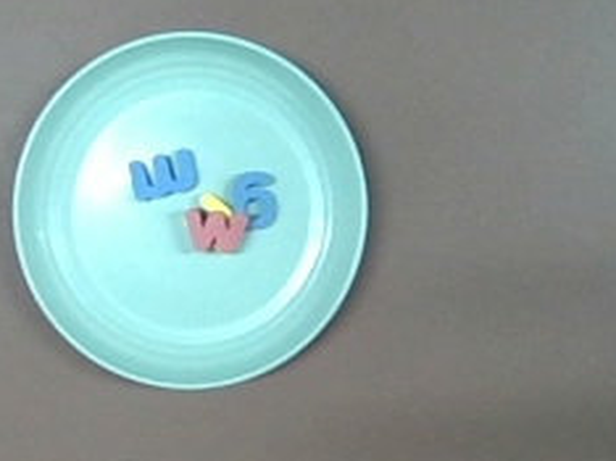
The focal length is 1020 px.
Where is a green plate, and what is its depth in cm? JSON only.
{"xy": [193, 175], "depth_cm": 58.8}
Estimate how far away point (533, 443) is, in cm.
60.7
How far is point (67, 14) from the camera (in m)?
0.587
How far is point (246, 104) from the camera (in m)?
0.580
